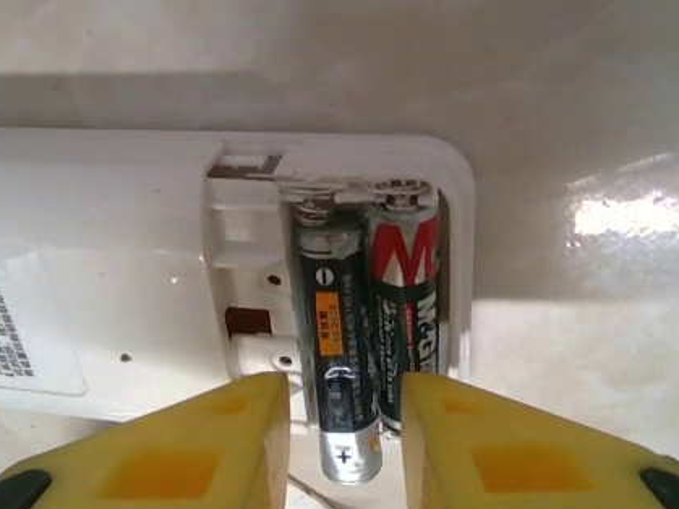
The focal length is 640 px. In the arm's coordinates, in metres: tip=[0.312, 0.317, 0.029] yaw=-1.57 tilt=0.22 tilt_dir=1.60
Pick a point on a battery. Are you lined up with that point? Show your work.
Battery: pixel (401, 227)
Going straight down, the gripper lands at: (352, 381)
Gap right in the image ≈ 0.006 m
Gap up in the image ≈ 0.027 m
Image right, in the arm's axes = (cos(yaw), sin(yaw)) = (cos(-1.57), sin(-1.57)) = (0.001, -1.000)
Image up, in the arm's axes = (-sin(yaw), cos(yaw)) = (1.000, 0.001)
Move = gap right × image right + gap up × image up = 0.006 × (0.001, -1.000) + 0.027 × (1.000, 0.001) = (0.027, -0.006) m
Target = tip + move = (0.312, 0.317) + (0.027, -0.006) = (0.339, 0.311) m
Distance to move = √(0.027² + (-0.006)²) = 0.028 m
Lined up (within 0.02 m)? 0.028 ≥ 0.02, so no
